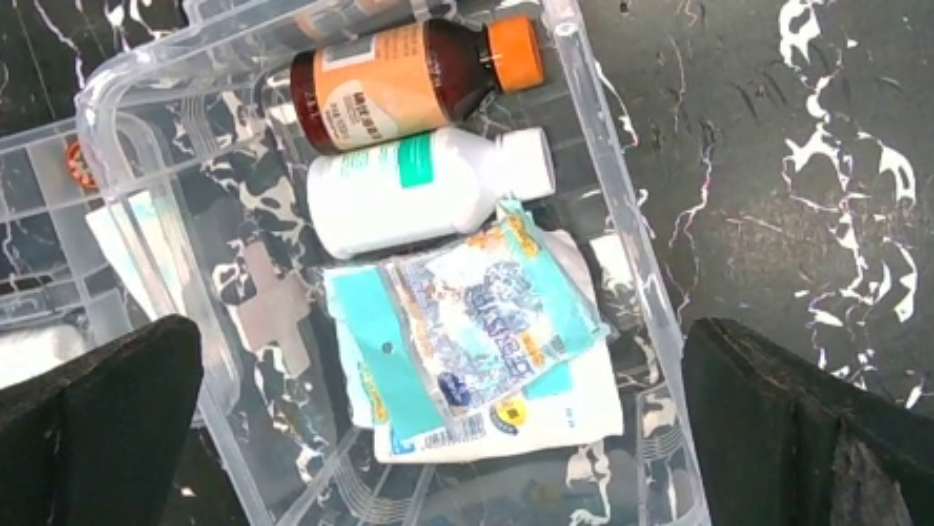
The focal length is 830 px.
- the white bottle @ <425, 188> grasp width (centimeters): 4.2
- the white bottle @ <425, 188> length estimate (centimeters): 10.2
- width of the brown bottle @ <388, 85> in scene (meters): 0.041
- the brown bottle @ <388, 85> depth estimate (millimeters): 326
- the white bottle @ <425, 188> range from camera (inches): 13.2
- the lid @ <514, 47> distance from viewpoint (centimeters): 32.5
